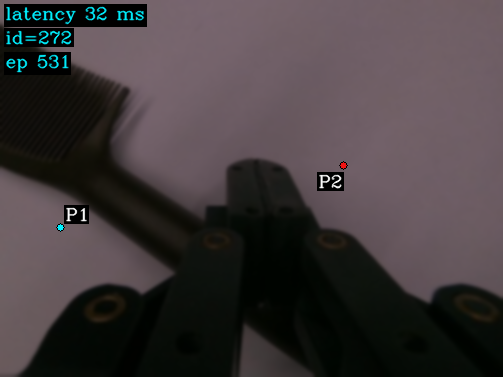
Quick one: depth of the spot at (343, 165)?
11.7 centimeters from the camera.
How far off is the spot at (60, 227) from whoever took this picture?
12.0 centimeters from the camera.
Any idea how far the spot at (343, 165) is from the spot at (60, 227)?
Looks like 10.3 centimeters.
